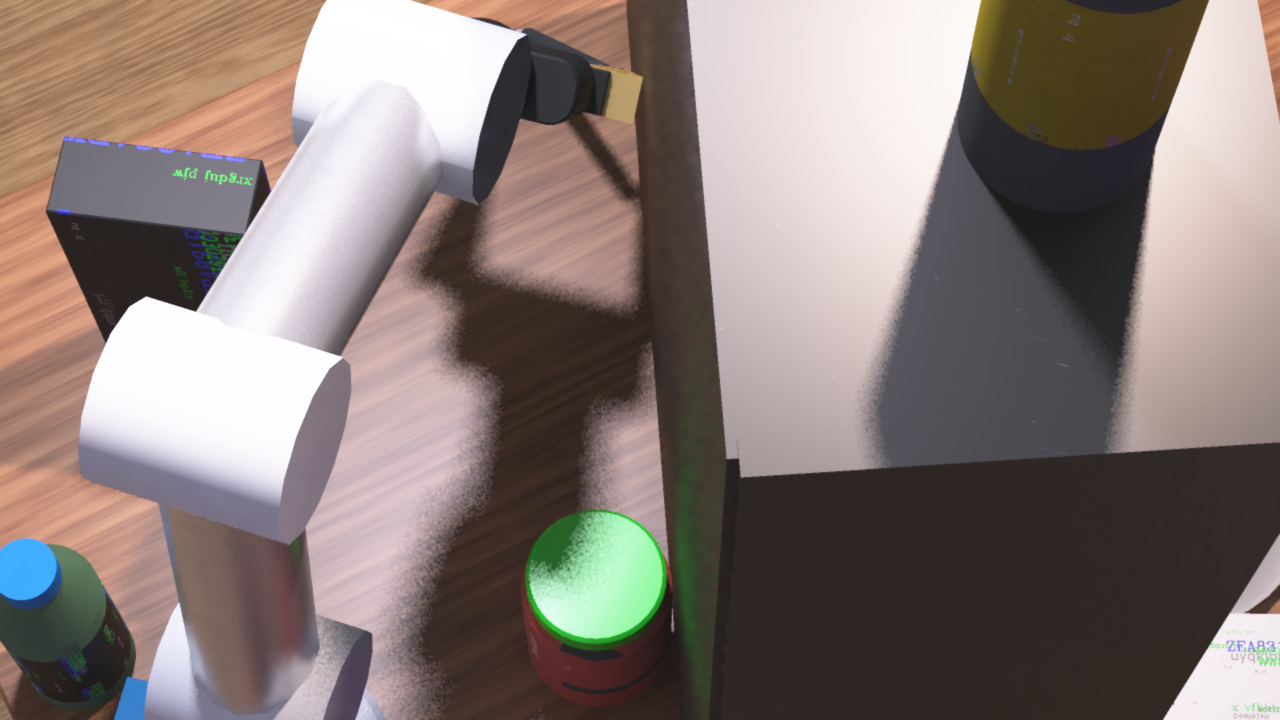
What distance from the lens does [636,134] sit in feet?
4.911

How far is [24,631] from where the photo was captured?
1280 millimetres

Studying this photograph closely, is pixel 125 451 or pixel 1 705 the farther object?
pixel 1 705

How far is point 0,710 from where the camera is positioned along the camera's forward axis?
228.0 cm

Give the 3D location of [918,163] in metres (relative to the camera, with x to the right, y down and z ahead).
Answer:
(0.083, -0.059, 0.815)

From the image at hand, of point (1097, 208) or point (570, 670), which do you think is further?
point (570, 670)

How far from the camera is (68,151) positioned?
1.282 metres

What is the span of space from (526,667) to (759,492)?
2.024ft

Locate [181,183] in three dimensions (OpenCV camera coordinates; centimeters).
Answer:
(-21.4, -8.2, 127.5)

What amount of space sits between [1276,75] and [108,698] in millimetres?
718

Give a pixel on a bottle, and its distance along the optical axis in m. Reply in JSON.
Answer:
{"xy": [62, 625], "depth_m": 1.283}

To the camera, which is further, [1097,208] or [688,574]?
[688,574]

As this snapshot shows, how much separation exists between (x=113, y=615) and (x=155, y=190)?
0.214 meters

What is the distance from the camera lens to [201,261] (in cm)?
129.8

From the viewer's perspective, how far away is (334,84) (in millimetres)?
1109

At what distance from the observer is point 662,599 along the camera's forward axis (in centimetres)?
129.5

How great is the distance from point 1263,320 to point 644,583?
54.4cm

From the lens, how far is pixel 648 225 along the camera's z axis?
1.384 metres
